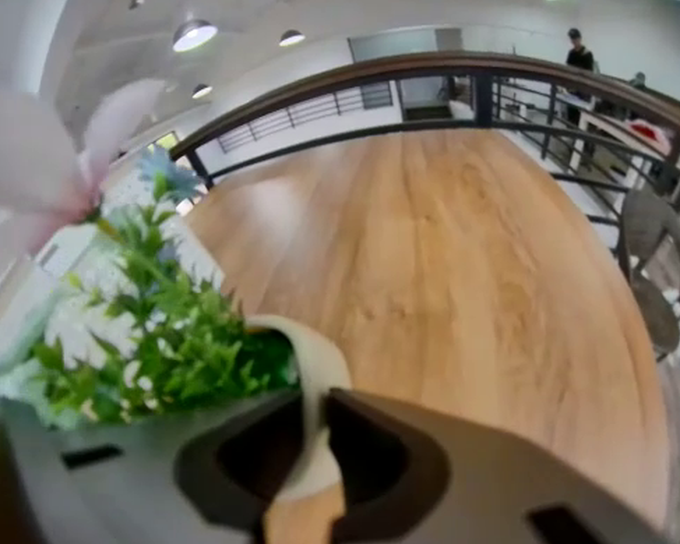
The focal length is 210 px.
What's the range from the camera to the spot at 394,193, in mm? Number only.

335

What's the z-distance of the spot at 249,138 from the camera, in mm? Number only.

5218

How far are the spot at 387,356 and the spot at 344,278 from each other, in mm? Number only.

103

